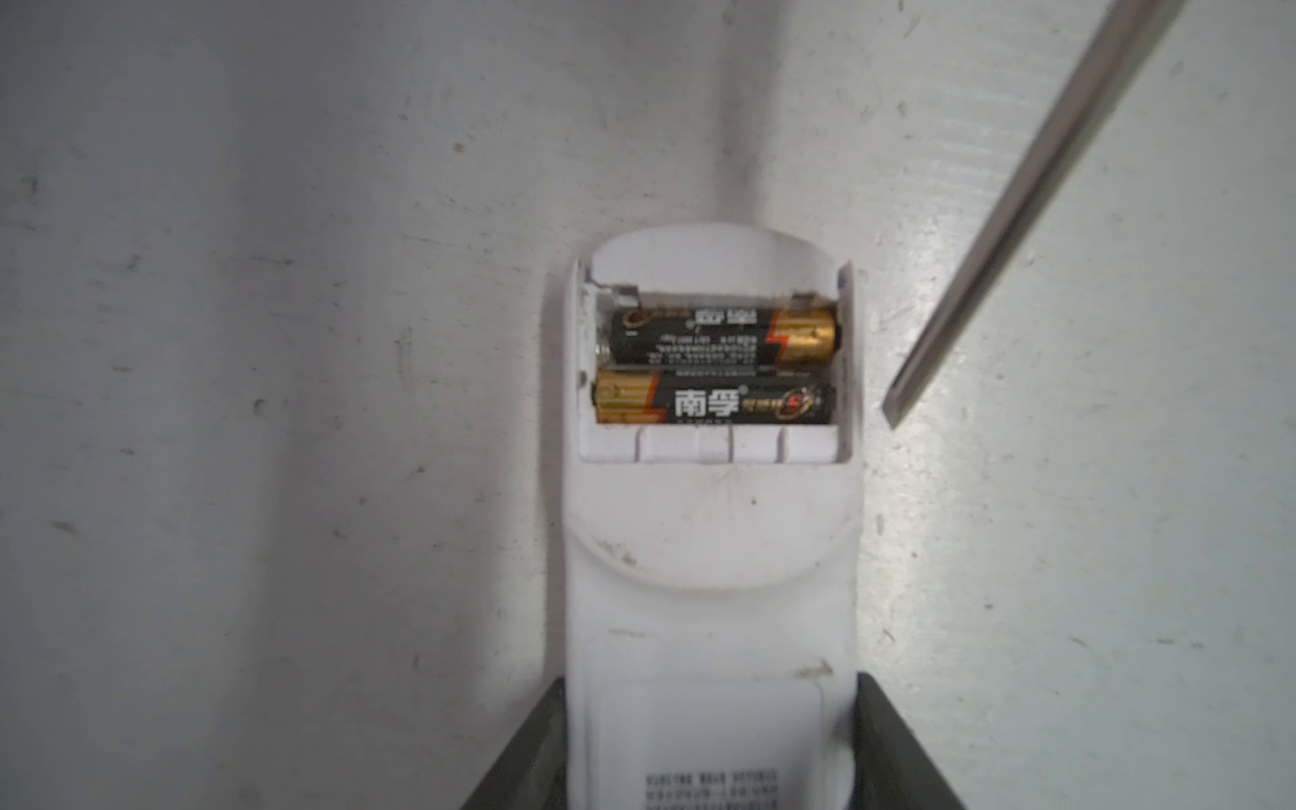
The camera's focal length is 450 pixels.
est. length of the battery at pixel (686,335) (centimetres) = 4.4
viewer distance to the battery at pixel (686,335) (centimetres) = 8.7
